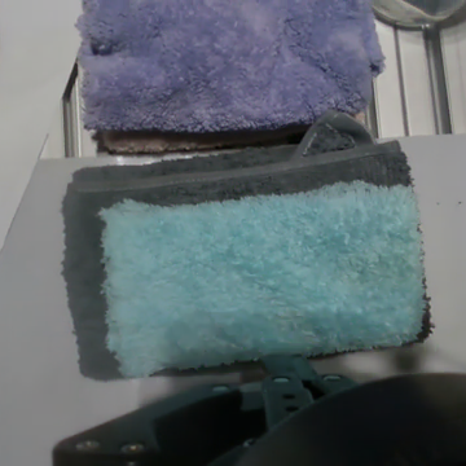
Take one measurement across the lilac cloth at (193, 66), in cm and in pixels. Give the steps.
True size ≈ 15.9 cm
Endpoints: (80, 66), (382, 66)
Apparent size = 382 − 80 = 302 px
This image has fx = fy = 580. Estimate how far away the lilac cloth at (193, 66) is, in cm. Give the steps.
Depth = focal length × true size / apparent size = 580 × 15.9 / 302 = 30.5 cm
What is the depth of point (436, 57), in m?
0.369
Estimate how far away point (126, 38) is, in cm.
29.2
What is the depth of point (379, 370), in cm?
34.2
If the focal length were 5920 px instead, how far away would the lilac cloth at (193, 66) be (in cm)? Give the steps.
Depth = focal length × true size / apparent size = 5920 × 15.9 / 302 = 311.7 cm
